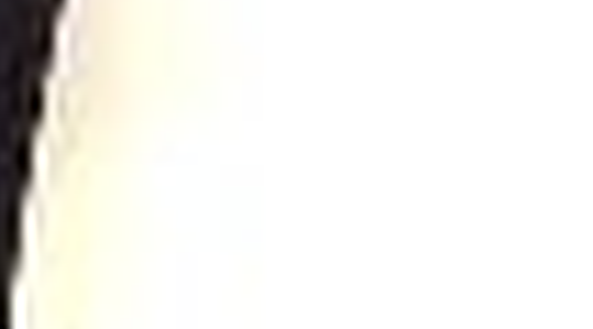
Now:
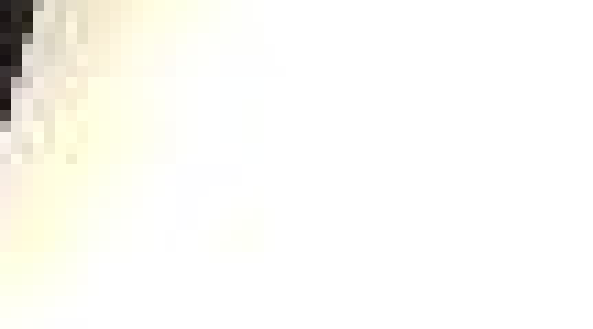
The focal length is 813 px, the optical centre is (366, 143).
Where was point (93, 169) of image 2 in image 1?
[100, 241]
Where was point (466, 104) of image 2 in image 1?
[450, 140]
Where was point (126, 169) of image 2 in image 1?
[132, 237]
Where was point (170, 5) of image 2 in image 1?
[159, 76]
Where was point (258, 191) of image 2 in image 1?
[259, 245]
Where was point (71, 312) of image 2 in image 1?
out of view
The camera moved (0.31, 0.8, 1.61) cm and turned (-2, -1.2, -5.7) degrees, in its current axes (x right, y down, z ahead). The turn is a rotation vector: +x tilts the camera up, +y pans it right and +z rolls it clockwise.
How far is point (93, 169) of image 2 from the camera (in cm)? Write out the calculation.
Match in image 1: (100, 241)
Lens distortion: too large to triangulate
Depth ~ 33.5 cm
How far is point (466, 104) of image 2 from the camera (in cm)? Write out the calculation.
Match in image 1: (450, 140)
Lens distortion: small
Corrected for the turn = (450, 140) rotated by (2, 1.2, 5.7) degrees = (469, 121)
Shift in y = 121 - 104 = 17 px
Pixels from centre = 121 - 143 = -22 px
Depth = (focal length * move down - pixels from centre * move ahead) / shift = (813 * 0.8 - (-22) * 1.61) / 17 = (650.4 - (-35.42)) / 17 = 685.82 / 17 = 40.3 cm
